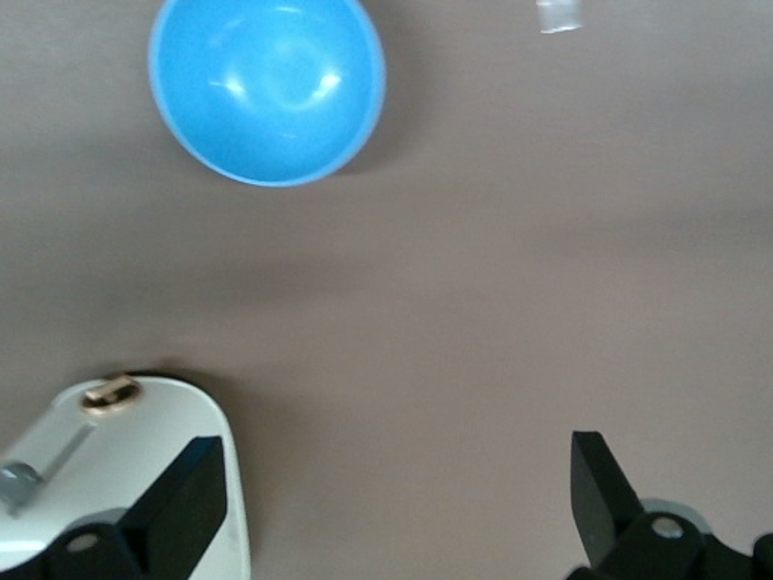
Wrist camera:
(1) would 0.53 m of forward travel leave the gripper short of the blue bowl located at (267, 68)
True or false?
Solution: False
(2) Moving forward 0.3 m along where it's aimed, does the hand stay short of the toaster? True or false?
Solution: False
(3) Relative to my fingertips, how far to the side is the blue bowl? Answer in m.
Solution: 0.102 m to the left
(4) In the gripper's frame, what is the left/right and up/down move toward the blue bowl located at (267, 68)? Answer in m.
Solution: 0.102 m to the left and 0.144 m up
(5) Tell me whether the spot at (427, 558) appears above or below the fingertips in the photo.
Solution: Below
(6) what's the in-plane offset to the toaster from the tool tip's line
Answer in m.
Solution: 0.186 m to the left and 0.100 m down
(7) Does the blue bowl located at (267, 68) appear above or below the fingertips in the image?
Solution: Above
